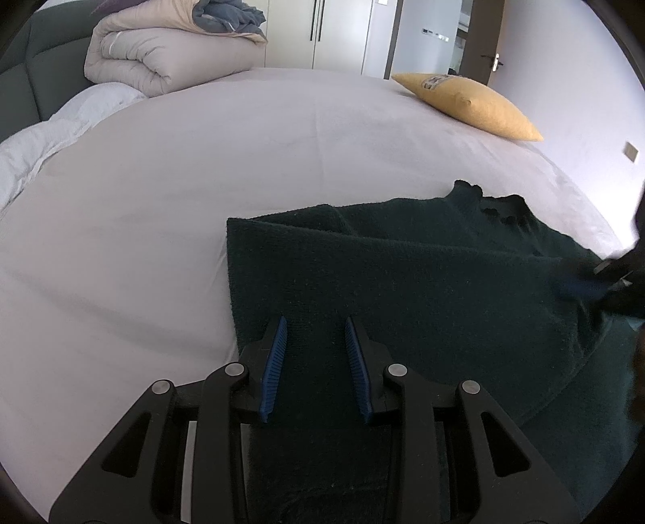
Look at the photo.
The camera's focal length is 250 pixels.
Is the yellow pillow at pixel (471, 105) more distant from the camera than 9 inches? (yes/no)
yes
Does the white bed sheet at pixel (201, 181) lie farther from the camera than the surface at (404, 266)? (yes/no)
yes
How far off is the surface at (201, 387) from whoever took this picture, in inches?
3
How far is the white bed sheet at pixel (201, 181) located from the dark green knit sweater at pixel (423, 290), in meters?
0.23
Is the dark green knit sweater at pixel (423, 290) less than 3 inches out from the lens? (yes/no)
no
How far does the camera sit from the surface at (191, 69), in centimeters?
59
